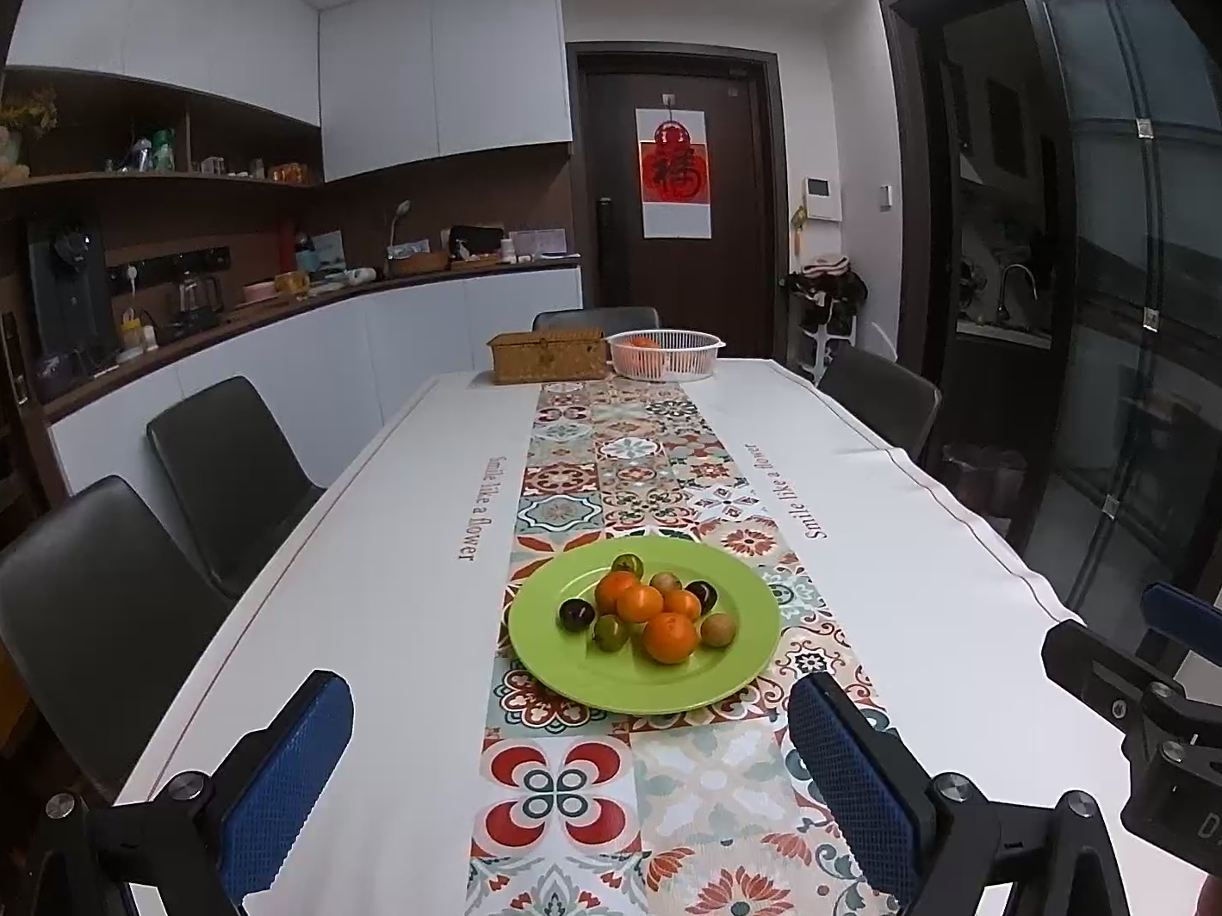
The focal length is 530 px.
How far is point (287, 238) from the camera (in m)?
1.89
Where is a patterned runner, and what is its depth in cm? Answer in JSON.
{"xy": [669, 894], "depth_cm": 23.3}
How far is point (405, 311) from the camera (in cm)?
194.0
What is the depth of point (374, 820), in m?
0.28
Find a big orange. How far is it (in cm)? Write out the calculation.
Position in the image: (669, 637)
Edges: (642, 638), (697, 638)
Apparent size = 697 − 642 = 55 px
True size ≈ 4.1 cm
Distance = focal length × true size / apparent size = 530 × 4.1 / 55 = 39.5 cm
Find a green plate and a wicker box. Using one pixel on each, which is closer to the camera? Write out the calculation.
Green plate: at (621, 679), depth ≈ 37.2 cm
Wicker box: at (564, 353), depth ≈ 111.8 cm
Depths: 37.2 < 111.8
Answer: green plate
